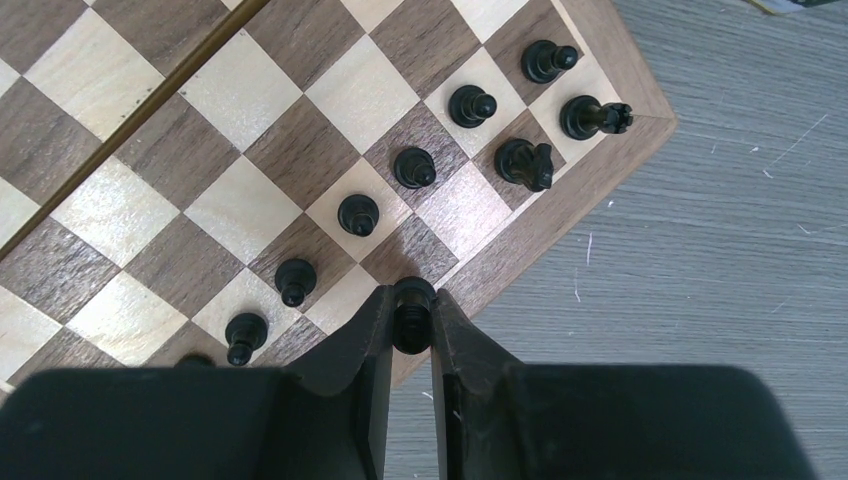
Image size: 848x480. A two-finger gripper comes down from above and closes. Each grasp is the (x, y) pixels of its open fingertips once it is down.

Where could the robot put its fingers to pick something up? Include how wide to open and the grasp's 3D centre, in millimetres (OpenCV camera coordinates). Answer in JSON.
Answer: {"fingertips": [[582, 147], [586, 80]], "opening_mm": 26, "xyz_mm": [65, -52, 170]}

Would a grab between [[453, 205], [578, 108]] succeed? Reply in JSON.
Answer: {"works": false, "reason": "blocked"}

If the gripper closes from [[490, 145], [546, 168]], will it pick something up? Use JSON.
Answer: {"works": true}

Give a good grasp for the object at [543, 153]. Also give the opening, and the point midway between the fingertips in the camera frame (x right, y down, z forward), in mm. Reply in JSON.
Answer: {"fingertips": [[512, 219], [515, 105]], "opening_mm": 44, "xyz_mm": [37, -32, 169]}

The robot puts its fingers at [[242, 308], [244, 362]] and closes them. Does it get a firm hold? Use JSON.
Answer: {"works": true}

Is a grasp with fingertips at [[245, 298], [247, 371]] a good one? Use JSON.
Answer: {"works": true}

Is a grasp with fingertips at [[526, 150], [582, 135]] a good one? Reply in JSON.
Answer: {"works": false, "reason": "misses"}

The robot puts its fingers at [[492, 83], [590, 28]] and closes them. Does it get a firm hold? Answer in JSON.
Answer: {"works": true}

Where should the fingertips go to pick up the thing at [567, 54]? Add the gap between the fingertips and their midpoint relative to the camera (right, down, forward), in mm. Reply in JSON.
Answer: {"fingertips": [[507, 75], [579, 47]], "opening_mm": 30, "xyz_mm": [47, -69, 162]}

